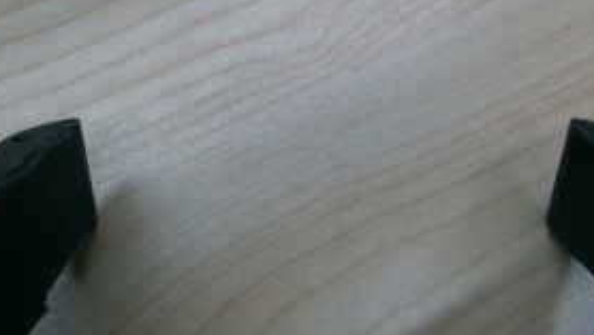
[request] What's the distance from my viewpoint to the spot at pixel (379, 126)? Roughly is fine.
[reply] 11 centimeters
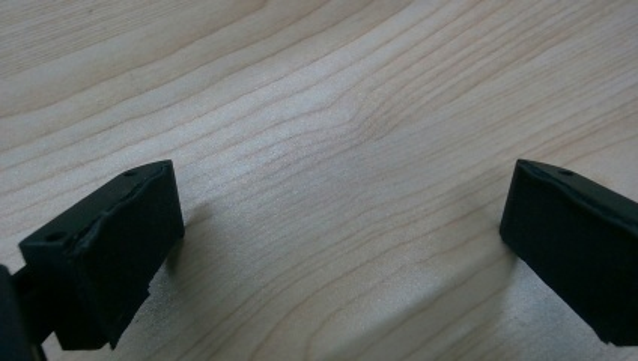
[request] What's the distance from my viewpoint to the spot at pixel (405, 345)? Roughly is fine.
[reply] 9 centimeters
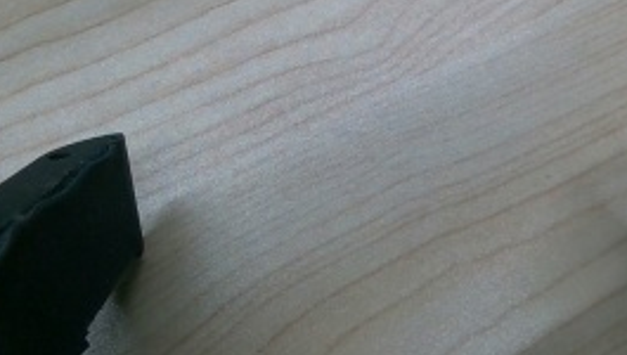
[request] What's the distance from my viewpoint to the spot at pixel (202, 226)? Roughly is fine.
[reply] 10 centimeters
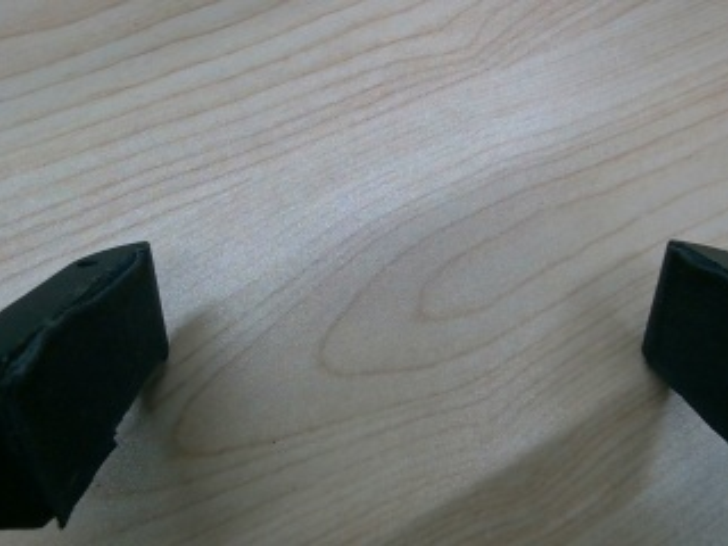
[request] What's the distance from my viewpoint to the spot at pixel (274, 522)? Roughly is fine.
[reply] 8 centimeters
